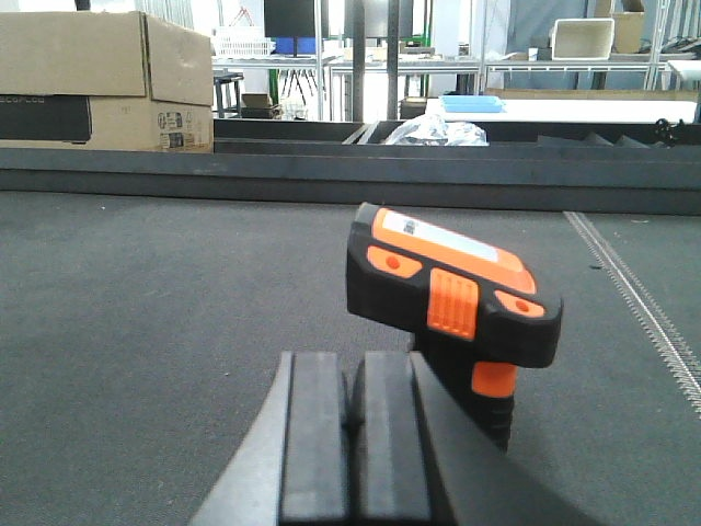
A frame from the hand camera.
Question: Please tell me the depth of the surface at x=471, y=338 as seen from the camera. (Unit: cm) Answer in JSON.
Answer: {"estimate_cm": 23.4}

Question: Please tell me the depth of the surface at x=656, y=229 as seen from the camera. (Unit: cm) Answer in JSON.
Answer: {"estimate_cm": 75.7}

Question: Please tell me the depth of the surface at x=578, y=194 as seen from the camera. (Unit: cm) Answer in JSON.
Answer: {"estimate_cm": 82.5}

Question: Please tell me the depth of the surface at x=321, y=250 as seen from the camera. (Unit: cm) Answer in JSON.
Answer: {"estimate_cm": 71.3}

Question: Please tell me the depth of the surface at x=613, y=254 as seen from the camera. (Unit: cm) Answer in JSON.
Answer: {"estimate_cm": 68.0}

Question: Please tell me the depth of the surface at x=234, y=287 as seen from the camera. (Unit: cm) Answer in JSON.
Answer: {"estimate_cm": 61.6}

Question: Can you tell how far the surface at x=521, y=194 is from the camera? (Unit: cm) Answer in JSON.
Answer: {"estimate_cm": 84.2}

